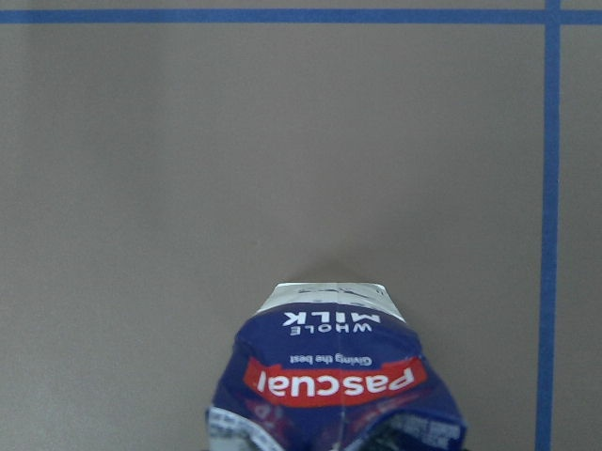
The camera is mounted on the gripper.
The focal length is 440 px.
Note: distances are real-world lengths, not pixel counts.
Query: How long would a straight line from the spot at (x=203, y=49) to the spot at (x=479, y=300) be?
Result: My estimate is 254mm.
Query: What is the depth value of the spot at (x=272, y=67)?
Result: I'd estimate 301mm.
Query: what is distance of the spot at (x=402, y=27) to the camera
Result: 296mm, roughly.
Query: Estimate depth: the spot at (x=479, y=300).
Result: Roughly 291mm from the viewpoint.
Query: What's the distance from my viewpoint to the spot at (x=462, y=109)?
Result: Around 293mm.
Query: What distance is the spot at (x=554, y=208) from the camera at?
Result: Depth: 288mm.
